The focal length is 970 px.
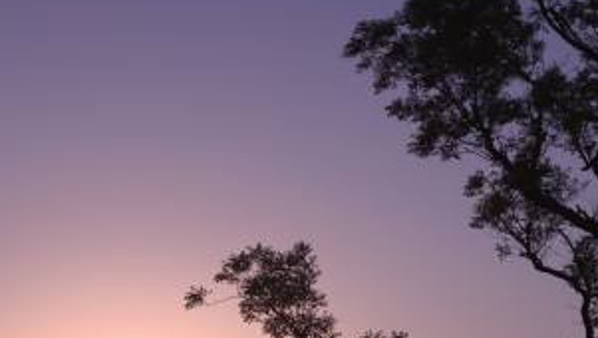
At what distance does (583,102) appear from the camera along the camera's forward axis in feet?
62.5

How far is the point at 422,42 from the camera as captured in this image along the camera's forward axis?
19903 millimetres

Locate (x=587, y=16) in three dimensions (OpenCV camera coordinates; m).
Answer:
(5.85, -3.12, 19.32)

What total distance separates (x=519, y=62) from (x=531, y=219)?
3.30 m

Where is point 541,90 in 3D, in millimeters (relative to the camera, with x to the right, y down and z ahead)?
(4866, -1601, 19143)

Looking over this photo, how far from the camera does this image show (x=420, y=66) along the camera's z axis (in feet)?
66.2

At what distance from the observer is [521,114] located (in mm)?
19615

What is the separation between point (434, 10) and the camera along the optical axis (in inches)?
772

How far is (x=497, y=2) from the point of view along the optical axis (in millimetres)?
19590

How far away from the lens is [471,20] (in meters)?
19.5

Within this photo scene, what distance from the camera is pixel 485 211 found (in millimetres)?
20388

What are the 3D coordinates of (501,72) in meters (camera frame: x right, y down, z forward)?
(4.17, -2.00, 19.73)

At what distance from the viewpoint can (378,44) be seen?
20725mm
